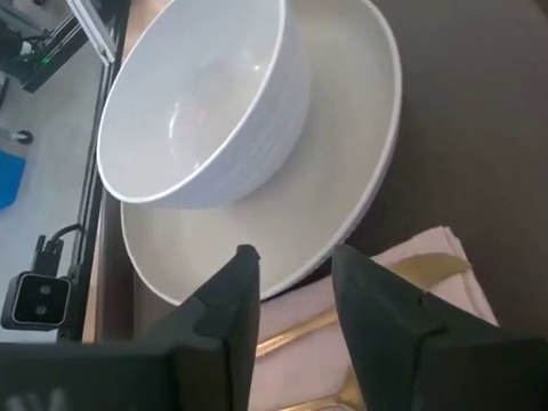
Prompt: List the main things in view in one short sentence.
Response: In view are a white bowl, a pale plate, a pink napkin, gold-coloured cutlery, dark gripper fingers, a blue object and some black equipment.

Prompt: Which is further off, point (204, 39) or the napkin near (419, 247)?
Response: point (204, 39)

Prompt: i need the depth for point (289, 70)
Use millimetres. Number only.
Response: 158

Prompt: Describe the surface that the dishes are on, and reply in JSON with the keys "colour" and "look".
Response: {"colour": "dark grey-brown", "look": "smooth and plain"}

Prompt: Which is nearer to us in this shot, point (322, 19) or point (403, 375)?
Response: point (403, 375)

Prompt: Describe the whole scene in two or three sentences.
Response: A white bowl rests on a larger pale plate, with a folded pink napkin and gold-coloured cutlery beside it. The dark fingers of a gripper reach in from the bottom of the view. Past the edge on the left are a pale floor, a blue object and some dark equipment.

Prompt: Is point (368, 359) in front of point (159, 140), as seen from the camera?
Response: yes

